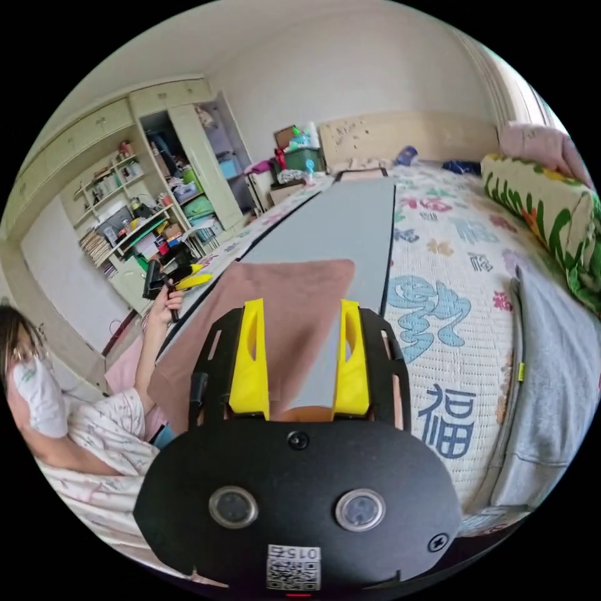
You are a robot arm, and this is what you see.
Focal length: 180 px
The depth at point (191, 256) is 215.7 cm.
Of the two, point (280, 206) and point (342, 226), the farther is point (280, 206).
Checking point (314, 302) against point (250, 158), the one with less depth is point (314, 302).
From point (280, 206) to point (250, 158) it is 204.8 cm.
